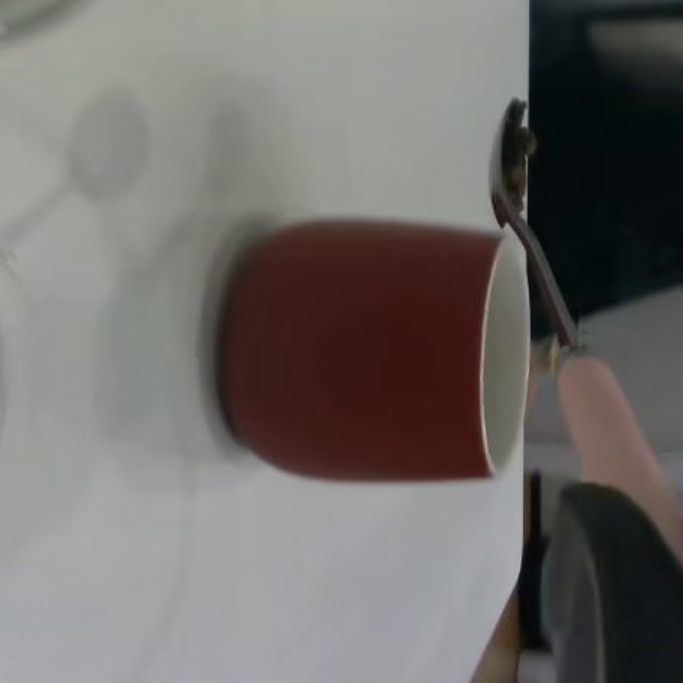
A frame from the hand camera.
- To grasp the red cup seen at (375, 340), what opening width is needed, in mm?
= 109
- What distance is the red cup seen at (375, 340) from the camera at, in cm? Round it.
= 26
